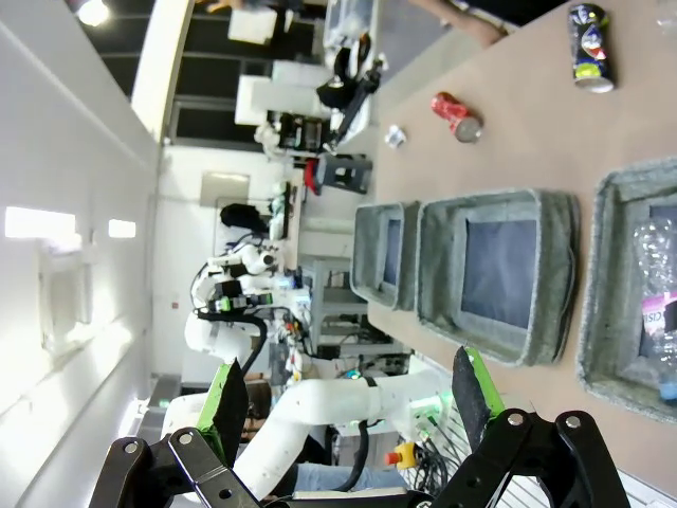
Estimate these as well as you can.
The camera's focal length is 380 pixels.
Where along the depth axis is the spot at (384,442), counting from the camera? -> 293.2 cm.
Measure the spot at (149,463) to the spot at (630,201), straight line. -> 45.2 cm.
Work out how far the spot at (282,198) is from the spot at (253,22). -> 333.9 cm.
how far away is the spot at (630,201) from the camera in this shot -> 32.4 cm.
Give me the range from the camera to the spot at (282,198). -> 250.9 cm.
